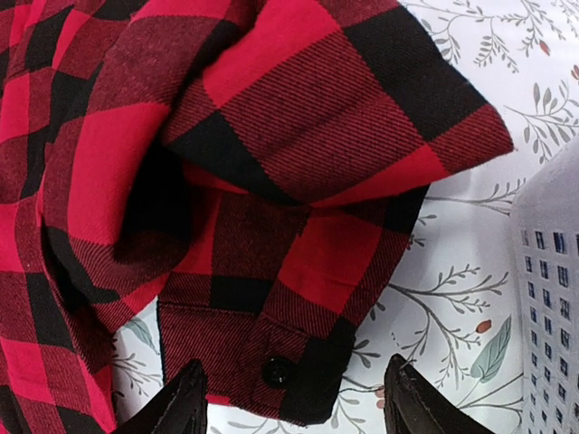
[request] Output the position of the black button minus the position of the fingertips, along camera axes x right, y down, z forward, in inches.
[reply] (-0.2, 0.1, 0.3)
